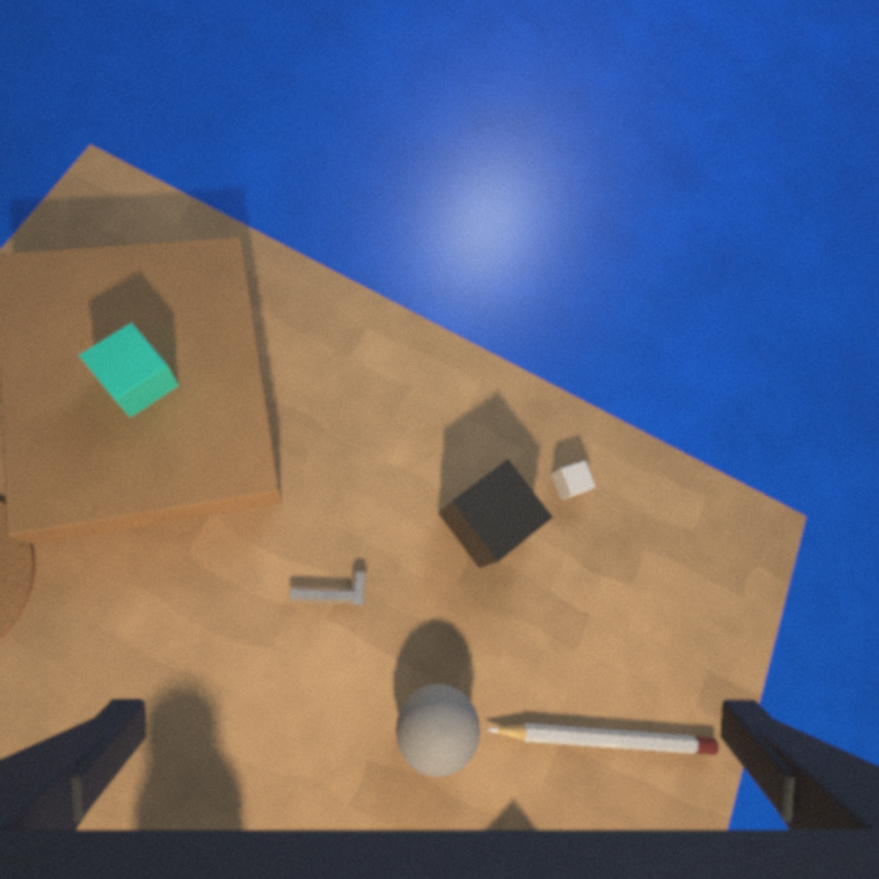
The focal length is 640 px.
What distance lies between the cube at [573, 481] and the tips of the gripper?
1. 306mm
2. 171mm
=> 1
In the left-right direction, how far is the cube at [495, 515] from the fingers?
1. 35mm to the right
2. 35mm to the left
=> 1
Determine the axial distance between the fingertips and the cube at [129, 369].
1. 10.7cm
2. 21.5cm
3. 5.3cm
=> 2
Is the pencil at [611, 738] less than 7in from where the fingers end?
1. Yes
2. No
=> 2
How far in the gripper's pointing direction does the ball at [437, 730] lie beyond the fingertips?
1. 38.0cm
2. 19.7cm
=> 2
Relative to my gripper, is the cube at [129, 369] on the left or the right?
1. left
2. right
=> 1
